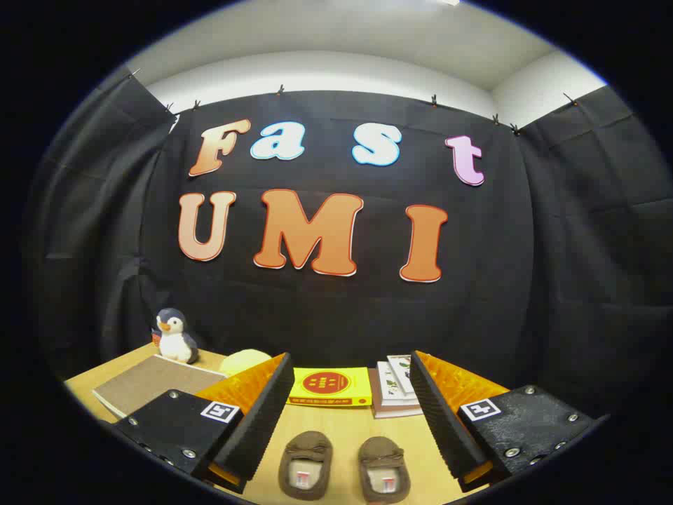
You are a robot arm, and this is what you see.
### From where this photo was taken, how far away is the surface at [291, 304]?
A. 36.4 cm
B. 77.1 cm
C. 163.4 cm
B

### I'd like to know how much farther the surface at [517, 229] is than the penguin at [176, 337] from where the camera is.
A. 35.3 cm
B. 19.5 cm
B

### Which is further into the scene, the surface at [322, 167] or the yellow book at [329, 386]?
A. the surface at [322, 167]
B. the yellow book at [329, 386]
A

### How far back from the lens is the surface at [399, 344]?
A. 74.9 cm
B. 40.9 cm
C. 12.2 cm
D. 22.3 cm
A

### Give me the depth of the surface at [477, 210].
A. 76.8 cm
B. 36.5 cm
A

